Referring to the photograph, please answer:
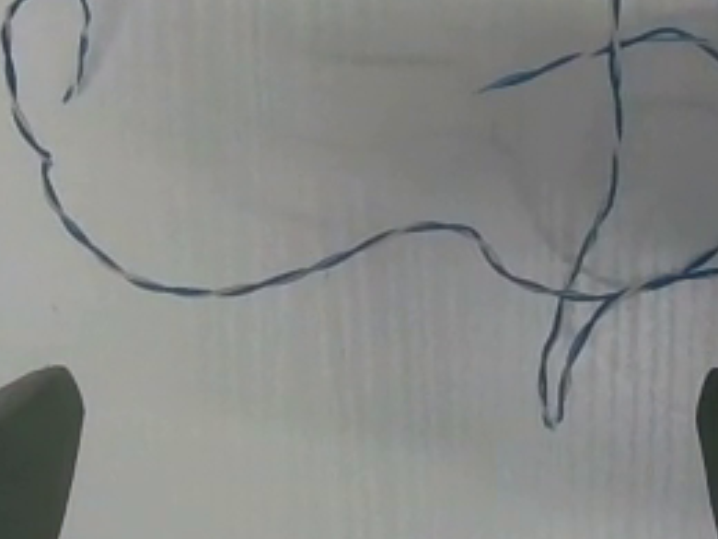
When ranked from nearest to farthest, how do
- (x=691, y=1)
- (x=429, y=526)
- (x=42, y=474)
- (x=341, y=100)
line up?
(x=42, y=474)
(x=691, y=1)
(x=341, y=100)
(x=429, y=526)

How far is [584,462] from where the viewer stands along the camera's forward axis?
0.719 ft

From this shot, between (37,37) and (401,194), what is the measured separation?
0.09m

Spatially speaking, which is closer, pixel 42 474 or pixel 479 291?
pixel 42 474

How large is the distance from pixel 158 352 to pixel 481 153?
91mm

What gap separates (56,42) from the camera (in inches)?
9.23

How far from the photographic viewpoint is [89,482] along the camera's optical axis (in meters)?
0.27

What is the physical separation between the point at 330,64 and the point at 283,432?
0.274ft

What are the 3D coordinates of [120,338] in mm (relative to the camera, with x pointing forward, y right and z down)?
(252, -55, 16)

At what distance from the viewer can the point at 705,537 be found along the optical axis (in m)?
0.21

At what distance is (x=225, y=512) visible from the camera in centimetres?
25.7

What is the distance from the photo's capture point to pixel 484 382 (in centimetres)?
22.2

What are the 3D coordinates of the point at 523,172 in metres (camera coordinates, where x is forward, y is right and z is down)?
(0.205, 0.031, -0.018)

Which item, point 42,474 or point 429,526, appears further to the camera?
point 429,526

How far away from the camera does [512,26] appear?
7.79 inches

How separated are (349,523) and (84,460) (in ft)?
0.23

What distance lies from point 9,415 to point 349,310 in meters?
0.11

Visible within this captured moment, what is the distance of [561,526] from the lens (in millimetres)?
225

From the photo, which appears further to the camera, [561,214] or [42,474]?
[561,214]

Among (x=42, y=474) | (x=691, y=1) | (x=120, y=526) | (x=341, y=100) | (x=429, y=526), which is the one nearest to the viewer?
(x=42, y=474)

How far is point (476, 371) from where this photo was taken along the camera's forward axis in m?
0.22

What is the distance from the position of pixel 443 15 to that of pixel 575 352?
70 millimetres

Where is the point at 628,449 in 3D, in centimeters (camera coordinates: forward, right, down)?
(21.4, 5.4, 3.6)
